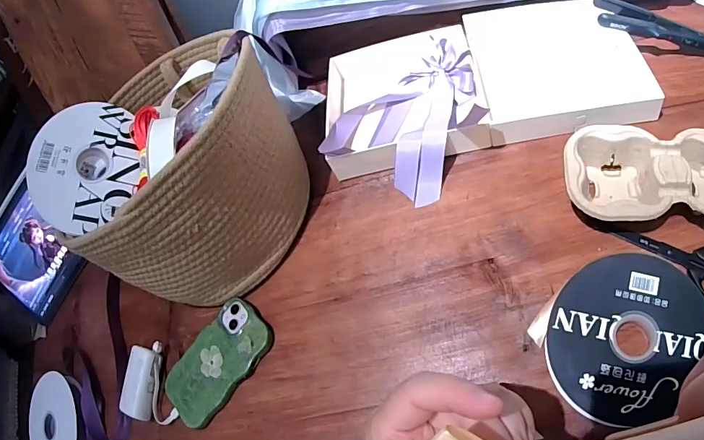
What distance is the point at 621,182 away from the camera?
1.280 ft

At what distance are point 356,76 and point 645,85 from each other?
0.371 meters

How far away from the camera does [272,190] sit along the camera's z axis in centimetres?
45.3

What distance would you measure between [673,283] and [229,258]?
0.421 meters

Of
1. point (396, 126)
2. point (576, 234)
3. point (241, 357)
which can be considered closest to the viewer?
point (576, 234)

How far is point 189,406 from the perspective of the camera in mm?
443

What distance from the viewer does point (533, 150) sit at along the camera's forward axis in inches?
17.61

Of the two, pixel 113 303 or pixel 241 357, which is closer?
pixel 241 357

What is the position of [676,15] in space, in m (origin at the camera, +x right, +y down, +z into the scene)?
(0.463, -0.327, 0.487)

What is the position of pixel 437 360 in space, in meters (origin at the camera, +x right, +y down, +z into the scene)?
(0.074, 0.127, 0.384)

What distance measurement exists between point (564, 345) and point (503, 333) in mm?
62

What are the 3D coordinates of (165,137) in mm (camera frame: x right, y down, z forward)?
(-185, -80, 403)

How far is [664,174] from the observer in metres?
0.337

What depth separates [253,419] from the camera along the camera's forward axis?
1.385ft

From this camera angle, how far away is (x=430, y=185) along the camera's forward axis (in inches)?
18.15

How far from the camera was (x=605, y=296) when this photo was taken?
32.7cm

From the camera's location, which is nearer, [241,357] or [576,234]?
[576,234]

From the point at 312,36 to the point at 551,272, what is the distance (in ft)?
1.420

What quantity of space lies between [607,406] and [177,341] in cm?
47.2

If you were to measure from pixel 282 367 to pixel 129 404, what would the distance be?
217mm

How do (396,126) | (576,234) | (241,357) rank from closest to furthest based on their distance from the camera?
(576,234)
(241,357)
(396,126)

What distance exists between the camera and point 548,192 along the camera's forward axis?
1.368ft

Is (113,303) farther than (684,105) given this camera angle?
Yes
